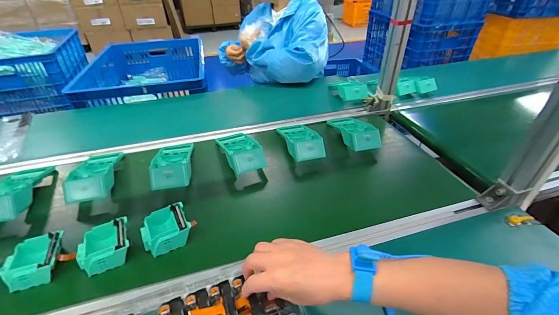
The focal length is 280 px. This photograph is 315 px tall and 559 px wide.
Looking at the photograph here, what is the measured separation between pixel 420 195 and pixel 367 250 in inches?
20.76

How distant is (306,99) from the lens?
1112 millimetres

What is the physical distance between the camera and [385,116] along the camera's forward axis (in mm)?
982

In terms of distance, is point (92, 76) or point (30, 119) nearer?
point (30, 119)

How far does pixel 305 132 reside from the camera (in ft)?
2.617

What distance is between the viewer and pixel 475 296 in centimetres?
27.7

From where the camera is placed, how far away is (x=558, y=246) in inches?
20.18

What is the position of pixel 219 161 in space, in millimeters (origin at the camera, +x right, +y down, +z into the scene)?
(-151, 11, 712)

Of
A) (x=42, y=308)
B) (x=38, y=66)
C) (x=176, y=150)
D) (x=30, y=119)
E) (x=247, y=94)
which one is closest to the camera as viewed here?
(x=42, y=308)

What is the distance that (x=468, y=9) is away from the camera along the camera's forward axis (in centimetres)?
206.4

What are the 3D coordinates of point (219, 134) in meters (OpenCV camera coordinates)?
(-0.174, -0.066, 0.810)

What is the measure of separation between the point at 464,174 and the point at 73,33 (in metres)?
2.417

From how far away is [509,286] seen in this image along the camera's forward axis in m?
0.273

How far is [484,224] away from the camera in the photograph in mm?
535

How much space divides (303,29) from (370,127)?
537mm

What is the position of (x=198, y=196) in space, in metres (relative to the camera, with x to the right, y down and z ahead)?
(-0.180, 0.086, 0.619)

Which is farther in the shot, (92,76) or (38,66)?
(38,66)

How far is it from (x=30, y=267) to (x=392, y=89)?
38.63 inches

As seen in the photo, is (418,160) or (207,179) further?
(418,160)

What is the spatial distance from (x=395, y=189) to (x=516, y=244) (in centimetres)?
31.8

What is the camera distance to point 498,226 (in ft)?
1.779

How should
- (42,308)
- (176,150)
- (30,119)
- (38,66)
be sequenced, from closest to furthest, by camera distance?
1. (42,308)
2. (176,150)
3. (30,119)
4. (38,66)

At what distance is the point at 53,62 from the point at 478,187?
198.8 centimetres
